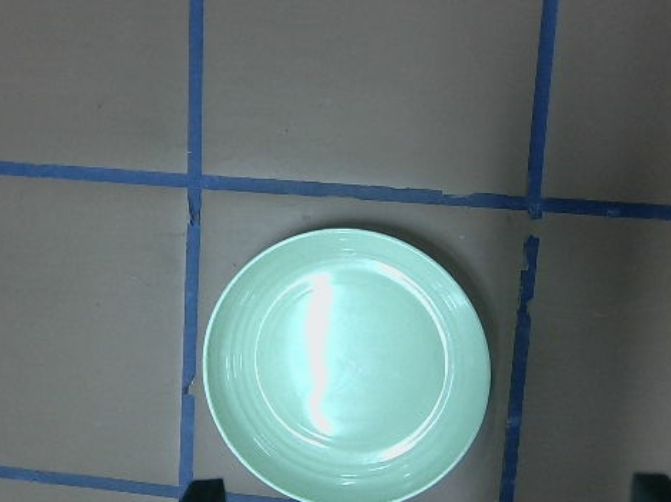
1. At what distance from the camera does the spot at <514, 249> appear?
45.8 centimetres
2. What is the distance between the camera and the spot at <318, 425>?
49.2 centimetres
3. depth from camera for the spot at <518, 230>
45.6 centimetres
4. How far back from the lens is the spot at <283, 256>?
47.3 centimetres
5. What is the distance between the camera and the spot at <252, 398>?
49.3 centimetres
6. quick q: the spot at <102, 235> under 20 centimetres from the cam? Answer yes or no.
no
7. How far is the spot at <648, 319> from me, looking through this camera?
45.0 centimetres
